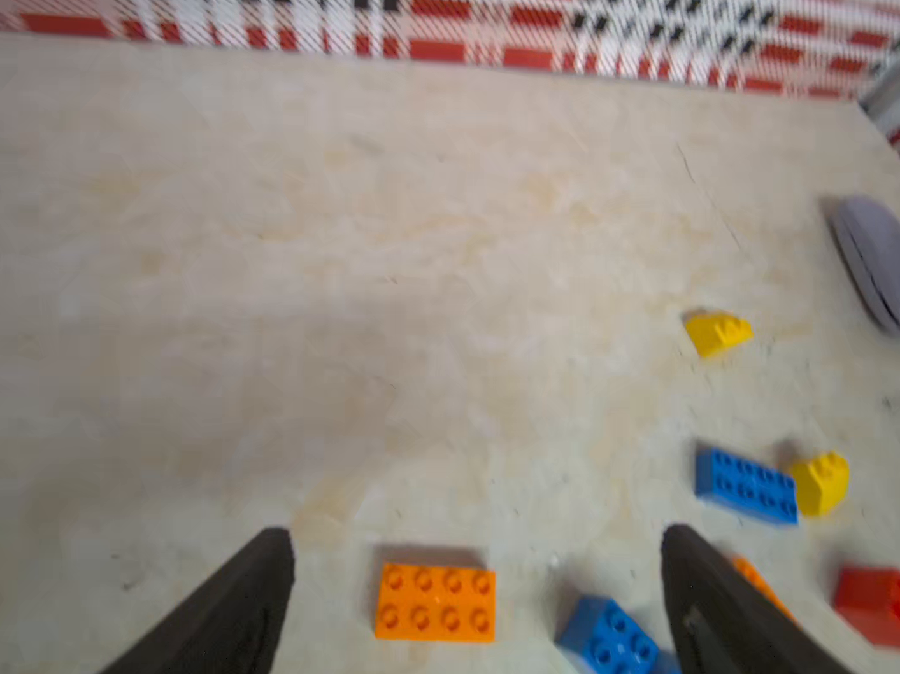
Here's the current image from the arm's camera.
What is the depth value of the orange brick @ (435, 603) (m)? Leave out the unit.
0.228
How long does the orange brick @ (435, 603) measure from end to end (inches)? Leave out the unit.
2.5
